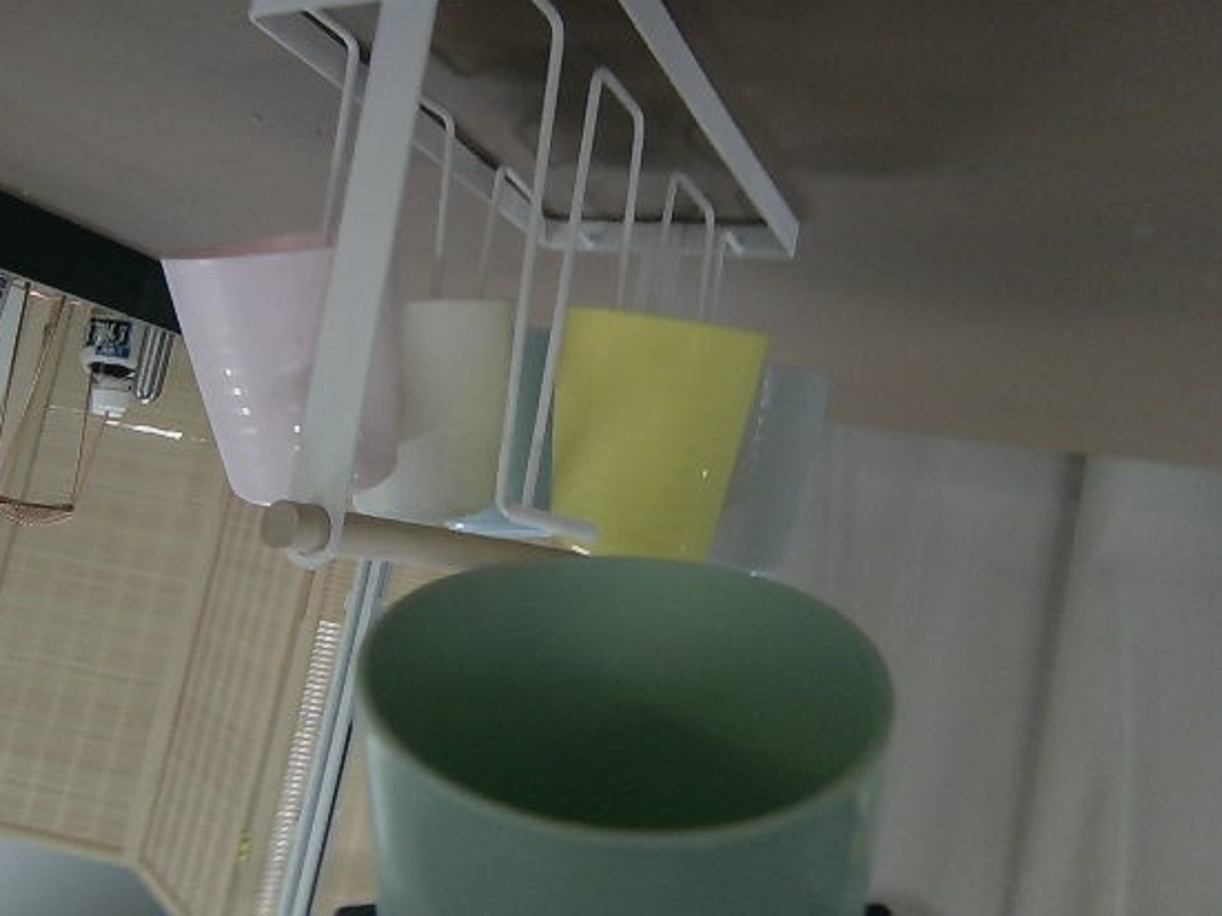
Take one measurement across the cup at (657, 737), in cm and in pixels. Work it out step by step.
Physical span ≈ 7.5 cm
Endpoints: (362, 737), (886, 737)
Apparent span = 886 − 362 = 524 px
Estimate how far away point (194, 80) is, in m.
0.43
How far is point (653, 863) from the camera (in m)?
0.12
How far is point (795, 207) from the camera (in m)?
0.45
